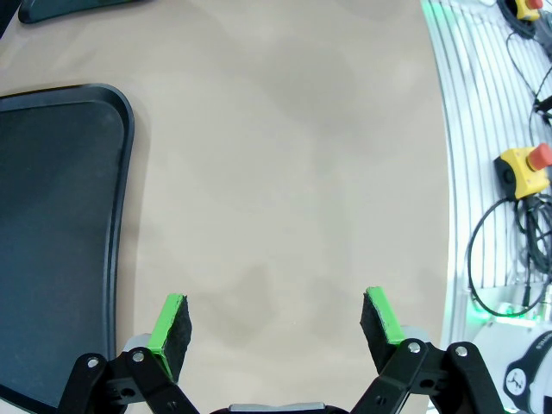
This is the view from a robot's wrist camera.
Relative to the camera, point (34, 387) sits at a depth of 22.0 cm.
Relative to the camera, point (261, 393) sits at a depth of 24.4 cm.
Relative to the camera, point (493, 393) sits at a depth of 6.2 cm.
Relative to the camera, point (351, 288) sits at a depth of 26.3 cm.
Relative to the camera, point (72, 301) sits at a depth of 23.9 cm.
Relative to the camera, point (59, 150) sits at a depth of 25.7 cm.
